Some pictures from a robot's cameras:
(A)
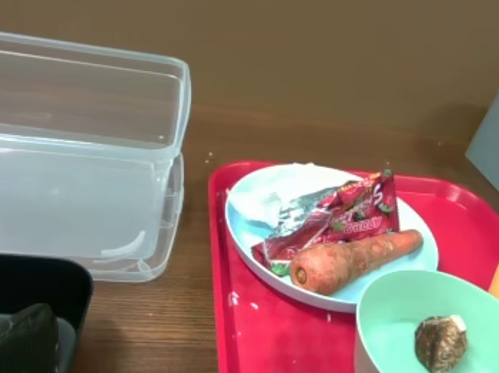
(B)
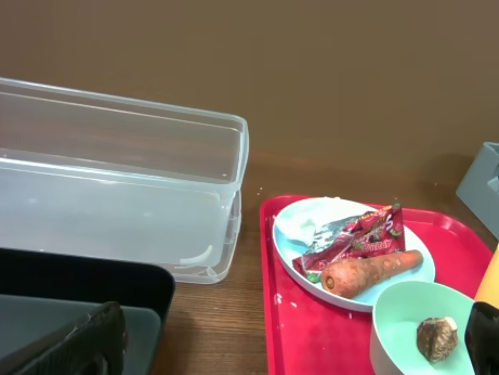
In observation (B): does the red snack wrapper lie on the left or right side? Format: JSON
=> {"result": "right"}
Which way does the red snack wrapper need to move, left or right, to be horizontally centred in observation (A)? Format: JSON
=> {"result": "left"}
